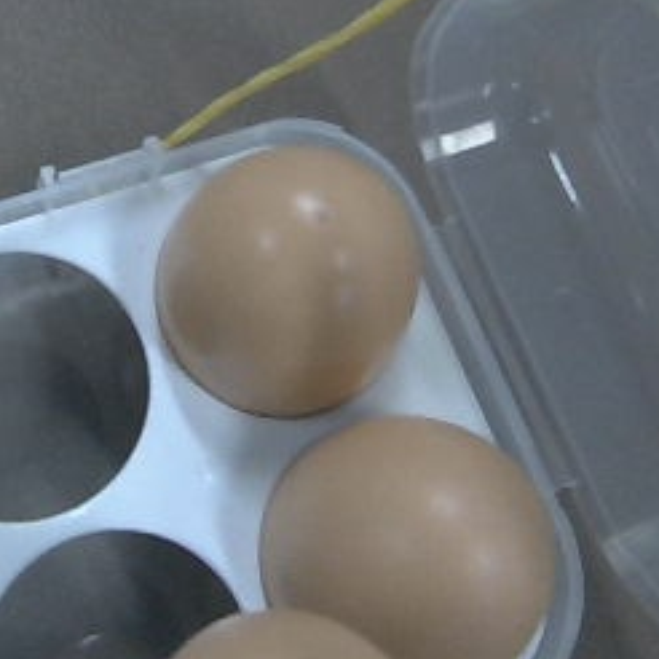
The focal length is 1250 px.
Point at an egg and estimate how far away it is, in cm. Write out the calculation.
Pixel: (293, 253)
Endpoints: (213, 393), (366, 163)
Size in the image = √((366 − 213)² + (393 − 163)²) = 276 px
Real size ≈ 4.4 cm
Depth = focal length × real size / size in the image = 1250 × 4.4 / 276 = 19.9 cm
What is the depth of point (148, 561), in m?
0.208
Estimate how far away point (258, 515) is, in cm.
19.7
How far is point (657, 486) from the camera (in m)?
0.198
